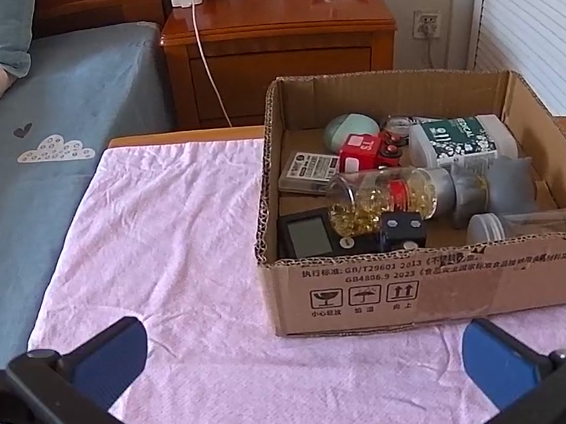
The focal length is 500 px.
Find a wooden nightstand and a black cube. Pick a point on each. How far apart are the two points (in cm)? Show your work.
Wooden nightstand: at (277, 42), depth: about 95.5 cm
Black cube: at (402, 230), depth: about 32.4 cm
Offset across the image: about 35.6 cm
Depth offset = 95.5 - 32.4 = 63.1 cm
Total distance = sqrt(offset across the image^2 + depth offset^2) = sqrt(35.6^2 + 63.1^2) = 72.4 cm
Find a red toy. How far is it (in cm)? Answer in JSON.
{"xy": [368, 153], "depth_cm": 39.4}
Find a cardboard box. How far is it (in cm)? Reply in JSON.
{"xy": [439, 294], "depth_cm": 31.2}
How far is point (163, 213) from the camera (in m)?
0.441
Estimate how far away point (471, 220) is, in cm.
34.2
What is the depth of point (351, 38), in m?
0.969
